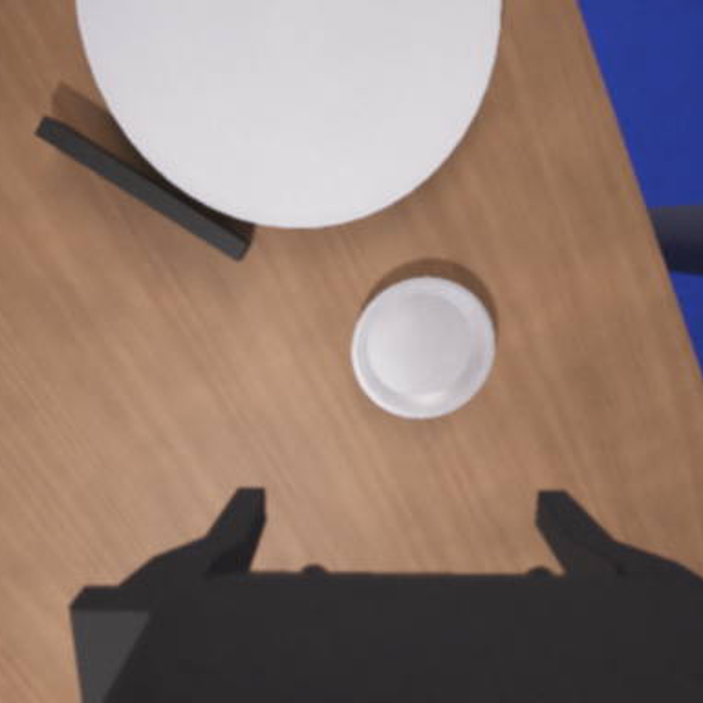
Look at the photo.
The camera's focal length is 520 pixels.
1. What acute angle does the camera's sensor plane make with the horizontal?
14°
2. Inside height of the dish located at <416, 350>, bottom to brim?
11 mm
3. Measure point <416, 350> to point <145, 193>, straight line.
184 mm
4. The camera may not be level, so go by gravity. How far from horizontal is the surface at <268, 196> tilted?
21°
